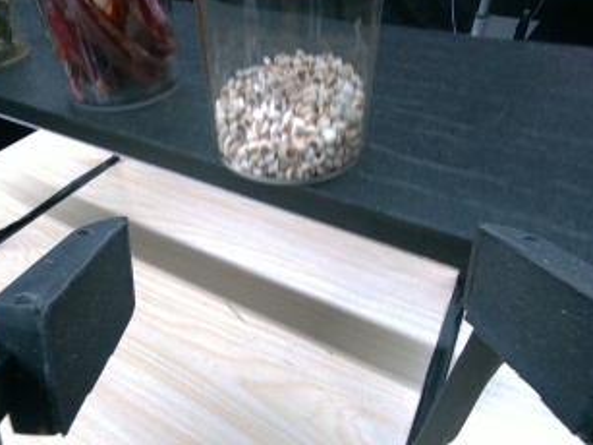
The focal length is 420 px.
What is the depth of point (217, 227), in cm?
46.4
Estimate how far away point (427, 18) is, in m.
2.013
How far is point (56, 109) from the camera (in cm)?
22.3
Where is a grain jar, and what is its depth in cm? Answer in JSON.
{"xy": [290, 88], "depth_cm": 13.8}
